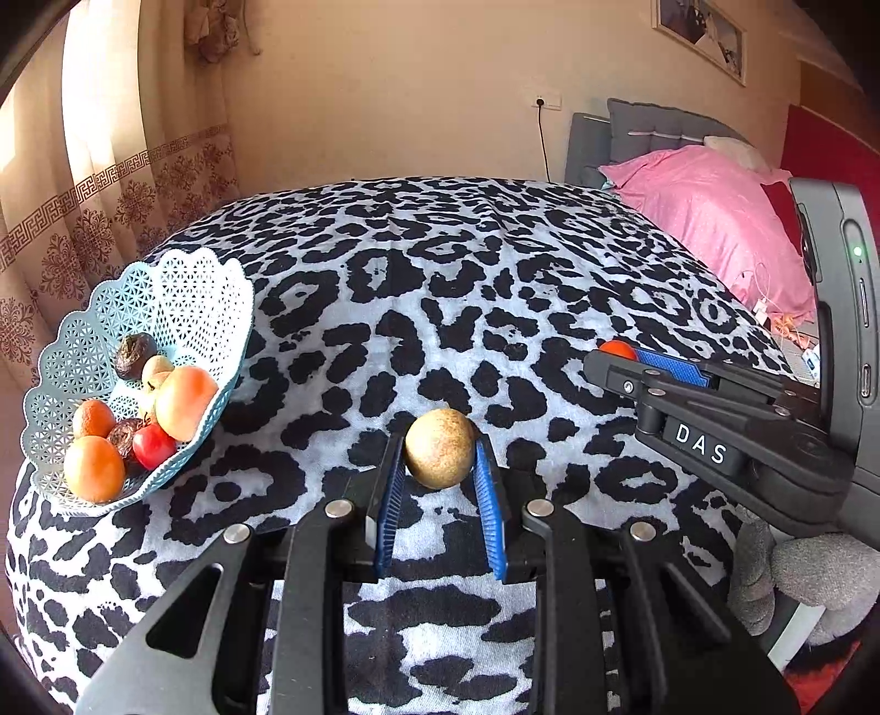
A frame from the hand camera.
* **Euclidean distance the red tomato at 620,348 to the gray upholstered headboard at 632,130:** 174 cm
